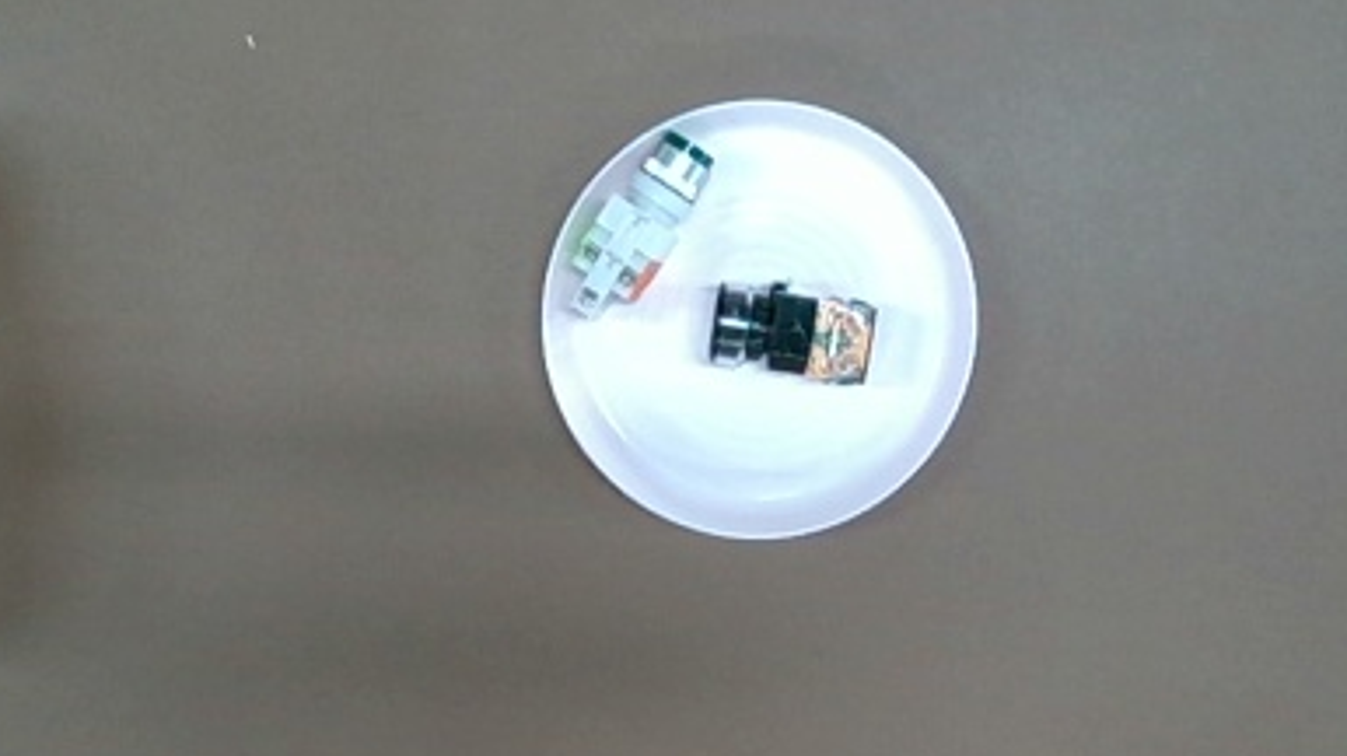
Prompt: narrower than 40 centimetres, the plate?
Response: Yes

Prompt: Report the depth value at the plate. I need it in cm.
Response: 59.9 centimetres

